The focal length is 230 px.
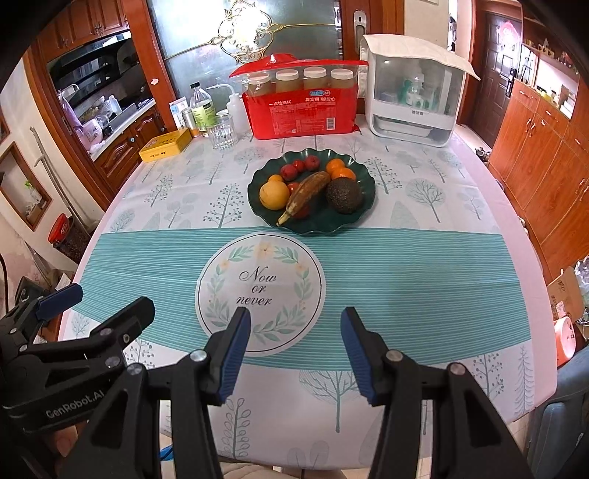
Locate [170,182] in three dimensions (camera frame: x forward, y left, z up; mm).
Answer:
(518, 337, 191)

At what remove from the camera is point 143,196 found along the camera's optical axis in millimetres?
505

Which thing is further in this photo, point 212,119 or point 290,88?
point 212,119

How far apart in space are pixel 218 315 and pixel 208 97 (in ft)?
2.166

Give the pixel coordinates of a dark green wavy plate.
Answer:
[363,184]

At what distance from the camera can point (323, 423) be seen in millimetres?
219

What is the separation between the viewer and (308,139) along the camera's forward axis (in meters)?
0.548

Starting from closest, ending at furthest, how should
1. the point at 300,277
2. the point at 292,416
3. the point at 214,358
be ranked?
1. the point at 214,358
2. the point at 292,416
3. the point at 300,277

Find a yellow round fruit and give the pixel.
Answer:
(273, 195)

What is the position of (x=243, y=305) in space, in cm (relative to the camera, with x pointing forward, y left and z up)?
(31.7, 7.5, -7.6)

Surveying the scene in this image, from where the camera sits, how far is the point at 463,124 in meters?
1.814

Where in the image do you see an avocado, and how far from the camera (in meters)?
(344, 195), 0.345 meters

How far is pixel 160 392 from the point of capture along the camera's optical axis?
0.209 ft

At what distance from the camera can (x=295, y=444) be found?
0.671ft

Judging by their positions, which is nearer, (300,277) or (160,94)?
(300,277)

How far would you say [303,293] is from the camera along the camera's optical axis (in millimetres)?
319

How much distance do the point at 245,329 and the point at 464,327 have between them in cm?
32.4

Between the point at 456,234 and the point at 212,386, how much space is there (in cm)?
44.0

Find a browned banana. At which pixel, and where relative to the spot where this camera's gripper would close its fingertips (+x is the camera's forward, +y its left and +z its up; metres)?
(306, 193), offset (0.204, -0.015, 0.126)

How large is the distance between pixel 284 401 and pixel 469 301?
313 millimetres

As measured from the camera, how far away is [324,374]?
254 millimetres
